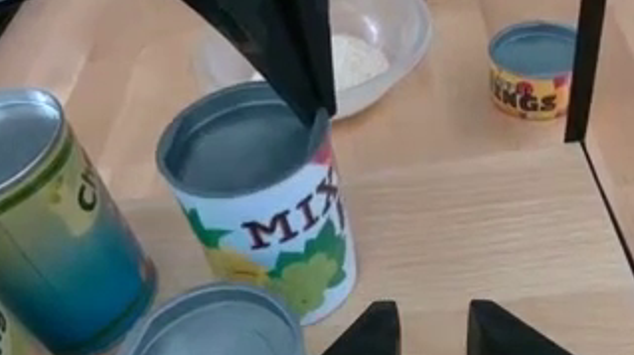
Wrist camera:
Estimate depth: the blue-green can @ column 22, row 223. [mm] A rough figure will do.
237 millimeters
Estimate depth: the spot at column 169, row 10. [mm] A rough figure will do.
598 millimeters
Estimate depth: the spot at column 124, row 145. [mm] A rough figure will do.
467 millimeters
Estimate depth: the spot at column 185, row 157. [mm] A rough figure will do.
250 millimeters
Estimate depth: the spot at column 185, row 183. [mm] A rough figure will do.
239 millimeters
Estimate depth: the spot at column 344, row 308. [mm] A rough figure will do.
280 millimeters
